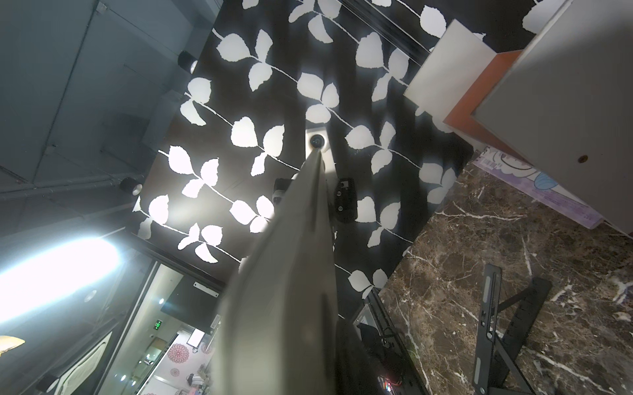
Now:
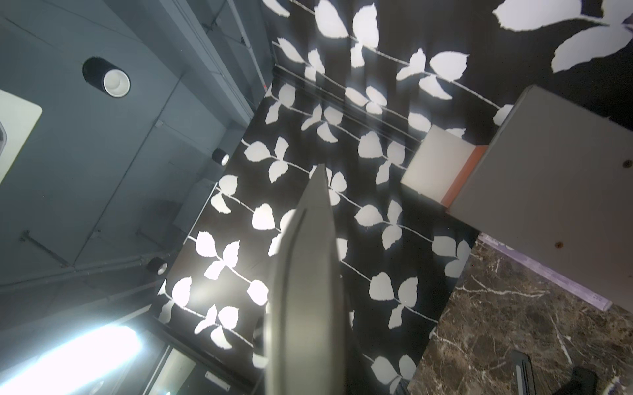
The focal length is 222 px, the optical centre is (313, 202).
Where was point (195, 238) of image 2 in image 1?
[166, 153]
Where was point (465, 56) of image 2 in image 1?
out of view
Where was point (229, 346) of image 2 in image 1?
[215, 260]
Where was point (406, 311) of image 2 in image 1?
[385, 232]
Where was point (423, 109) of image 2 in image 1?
[441, 3]
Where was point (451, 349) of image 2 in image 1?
[422, 264]
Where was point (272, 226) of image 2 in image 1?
[254, 144]
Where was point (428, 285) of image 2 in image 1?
[409, 210]
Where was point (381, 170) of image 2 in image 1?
[379, 85]
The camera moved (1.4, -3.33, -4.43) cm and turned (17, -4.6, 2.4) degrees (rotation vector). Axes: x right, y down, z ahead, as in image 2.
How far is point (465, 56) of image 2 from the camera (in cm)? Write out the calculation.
Same point in image 1: out of view, so can't triangulate
Depth by eye ≈ 45.8 cm
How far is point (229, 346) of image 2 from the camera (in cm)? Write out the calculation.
Same point in image 1: (215, 260)
Lens distortion: small, but non-square pixels can throw off triangulation
Depth by eye ≈ 82.7 cm
